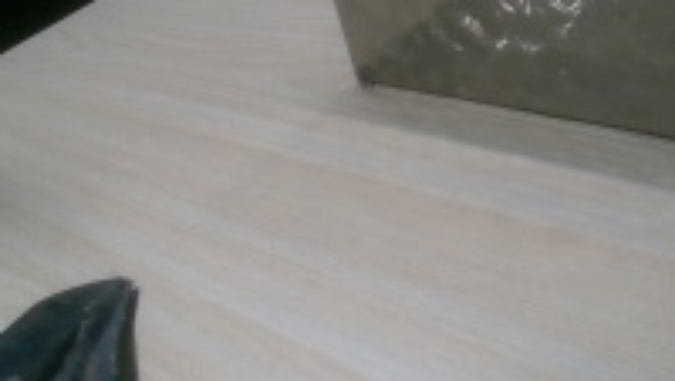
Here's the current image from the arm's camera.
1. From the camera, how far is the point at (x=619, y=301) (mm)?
211mm
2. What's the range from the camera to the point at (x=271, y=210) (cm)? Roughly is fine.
30cm
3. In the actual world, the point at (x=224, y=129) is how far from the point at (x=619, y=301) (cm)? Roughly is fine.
22cm
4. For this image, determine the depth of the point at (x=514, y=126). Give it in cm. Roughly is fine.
30cm
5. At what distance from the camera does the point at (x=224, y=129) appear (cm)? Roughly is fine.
37cm
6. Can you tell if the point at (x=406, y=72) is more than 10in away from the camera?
yes
